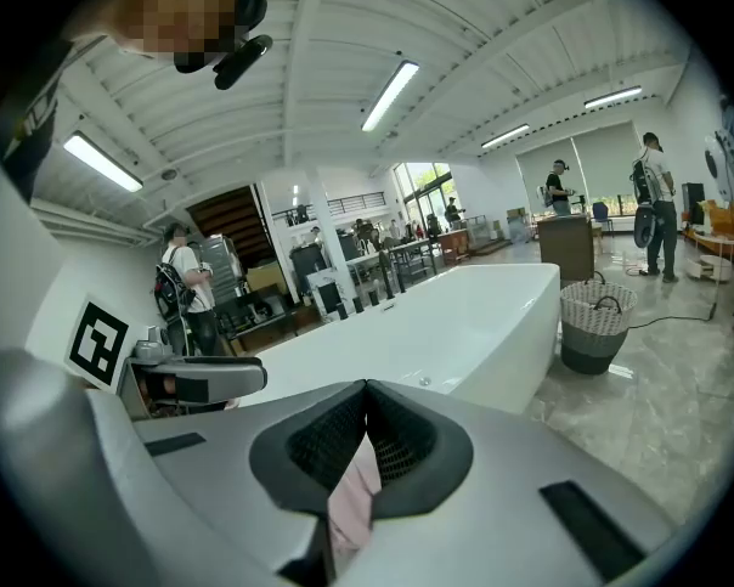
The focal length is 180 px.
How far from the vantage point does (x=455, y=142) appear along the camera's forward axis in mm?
3436

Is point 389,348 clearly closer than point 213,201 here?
Yes

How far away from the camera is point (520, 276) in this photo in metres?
0.873

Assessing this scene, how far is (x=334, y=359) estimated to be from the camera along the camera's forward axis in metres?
0.899

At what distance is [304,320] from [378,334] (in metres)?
2.369

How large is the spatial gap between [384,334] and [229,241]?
3.412m

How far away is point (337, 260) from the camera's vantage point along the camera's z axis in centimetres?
314.7

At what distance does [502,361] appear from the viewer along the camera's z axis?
420 mm

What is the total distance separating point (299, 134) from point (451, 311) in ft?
10.299

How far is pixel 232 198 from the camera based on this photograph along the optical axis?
2.893 meters

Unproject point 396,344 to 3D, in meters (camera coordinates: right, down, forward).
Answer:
(0.172, 0.295, 1.032)

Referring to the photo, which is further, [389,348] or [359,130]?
[359,130]

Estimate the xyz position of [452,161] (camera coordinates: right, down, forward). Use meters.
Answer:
(2.291, -3.565, 4.047)

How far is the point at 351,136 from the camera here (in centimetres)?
262.6

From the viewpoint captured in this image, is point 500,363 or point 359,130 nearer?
point 500,363

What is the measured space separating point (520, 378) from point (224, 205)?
4.525m

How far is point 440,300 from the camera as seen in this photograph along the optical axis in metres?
1.168
